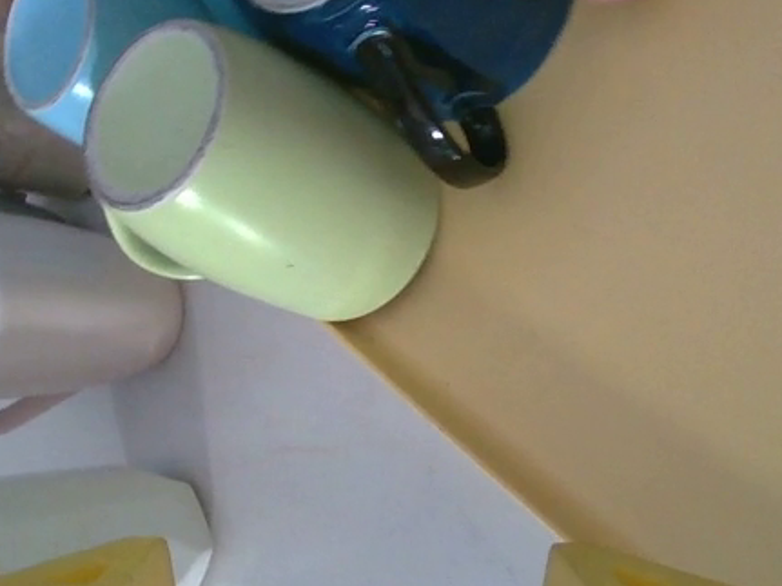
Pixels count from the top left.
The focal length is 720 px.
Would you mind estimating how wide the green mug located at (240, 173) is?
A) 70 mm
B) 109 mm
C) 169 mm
A) 70 mm
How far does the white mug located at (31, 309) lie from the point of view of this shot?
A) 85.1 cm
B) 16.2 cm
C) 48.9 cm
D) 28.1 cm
D) 28.1 cm
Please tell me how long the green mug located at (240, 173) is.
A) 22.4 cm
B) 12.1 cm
B) 12.1 cm
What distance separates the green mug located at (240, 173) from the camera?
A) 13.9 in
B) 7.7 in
B) 7.7 in
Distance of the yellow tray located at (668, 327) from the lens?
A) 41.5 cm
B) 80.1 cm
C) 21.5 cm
C) 21.5 cm
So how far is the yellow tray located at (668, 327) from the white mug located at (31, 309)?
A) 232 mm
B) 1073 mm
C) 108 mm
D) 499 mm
A) 232 mm
